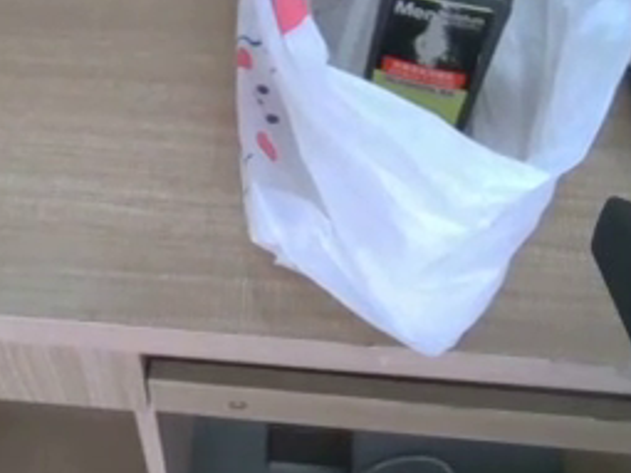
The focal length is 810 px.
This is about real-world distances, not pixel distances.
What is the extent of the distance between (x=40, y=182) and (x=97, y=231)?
4.6 centimetres

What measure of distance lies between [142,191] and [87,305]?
0.074 meters

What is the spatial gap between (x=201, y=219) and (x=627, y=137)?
0.247 meters

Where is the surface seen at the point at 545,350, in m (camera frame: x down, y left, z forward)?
(0.055, -0.106, 0.409)

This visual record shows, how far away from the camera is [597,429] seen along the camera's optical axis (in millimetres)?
498

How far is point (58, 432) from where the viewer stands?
92.5 centimetres

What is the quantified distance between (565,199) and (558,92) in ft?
0.321

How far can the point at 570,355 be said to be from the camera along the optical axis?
0.409 meters

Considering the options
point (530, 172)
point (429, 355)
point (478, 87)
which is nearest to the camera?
point (530, 172)

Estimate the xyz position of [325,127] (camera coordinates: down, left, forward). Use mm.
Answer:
(-42, -2, 337)

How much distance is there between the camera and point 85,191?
0.425 m

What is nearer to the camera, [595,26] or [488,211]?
[488,211]

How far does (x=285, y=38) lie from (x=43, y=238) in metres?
0.162

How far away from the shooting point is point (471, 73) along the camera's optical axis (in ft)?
1.430

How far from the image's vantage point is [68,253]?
1.317 feet

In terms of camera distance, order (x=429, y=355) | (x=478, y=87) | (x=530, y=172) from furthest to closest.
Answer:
1. (x=478, y=87)
2. (x=429, y=355)
3. (x=530, y=172)

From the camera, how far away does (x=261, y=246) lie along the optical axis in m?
0.419

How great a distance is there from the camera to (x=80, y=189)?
1.396ft

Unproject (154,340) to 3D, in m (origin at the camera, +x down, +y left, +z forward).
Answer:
(0.051, 0.078, 0.390)

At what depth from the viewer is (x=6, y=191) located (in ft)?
1.373

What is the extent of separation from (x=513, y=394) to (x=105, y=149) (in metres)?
0.264

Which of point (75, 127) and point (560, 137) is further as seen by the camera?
point (75, 127)

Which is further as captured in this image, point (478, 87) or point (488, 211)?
point (478, 87)
